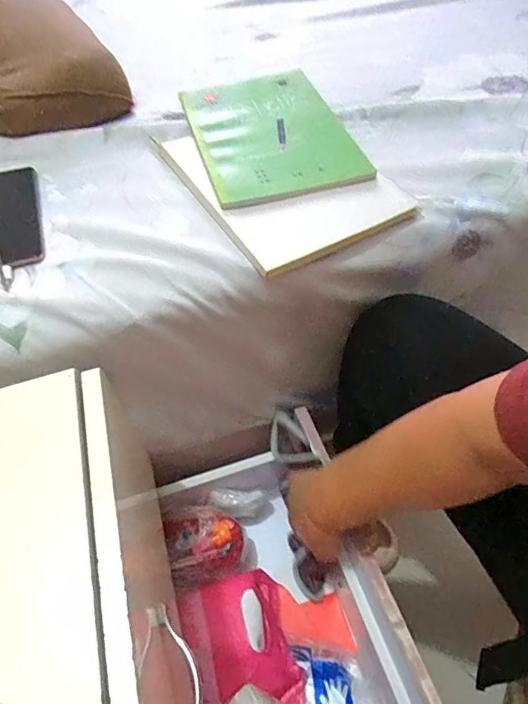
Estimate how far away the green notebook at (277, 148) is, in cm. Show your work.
Edges: (179, 93), (375, 175)
Real size ≈ 25.6 cm
Size in pixels = √((375 − 179)² + (175 − 93)²) = 212 px
Focal length ≈ 450 px
Depth = focal length × real size / size in pixels = 450 × 25.6 / 212 = 54.3 cm
